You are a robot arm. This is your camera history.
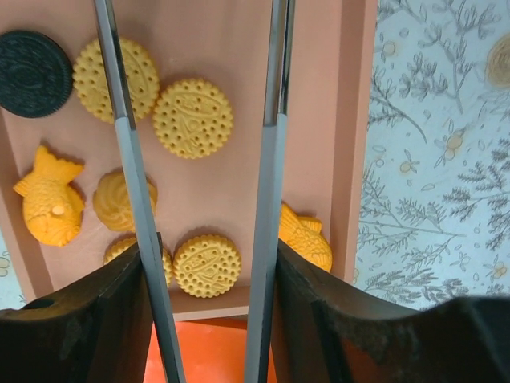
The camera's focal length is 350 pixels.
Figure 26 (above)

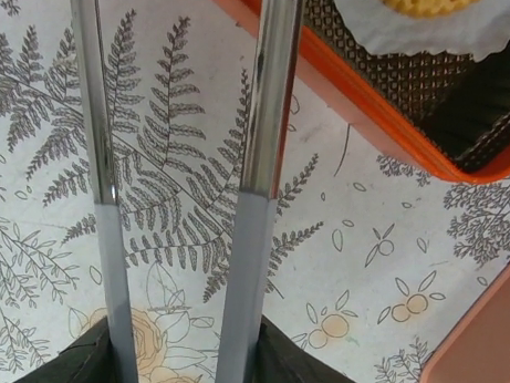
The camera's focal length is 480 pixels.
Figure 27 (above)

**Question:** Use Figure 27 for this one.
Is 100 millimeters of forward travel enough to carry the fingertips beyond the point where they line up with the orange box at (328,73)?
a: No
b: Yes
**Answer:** b

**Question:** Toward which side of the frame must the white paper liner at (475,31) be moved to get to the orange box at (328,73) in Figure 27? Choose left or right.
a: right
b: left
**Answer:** b

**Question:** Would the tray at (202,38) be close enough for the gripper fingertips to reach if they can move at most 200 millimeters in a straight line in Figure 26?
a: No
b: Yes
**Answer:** b

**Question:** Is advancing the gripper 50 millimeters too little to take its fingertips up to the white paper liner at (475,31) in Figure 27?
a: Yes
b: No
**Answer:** a

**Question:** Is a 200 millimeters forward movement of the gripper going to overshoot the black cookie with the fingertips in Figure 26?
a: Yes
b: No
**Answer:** a

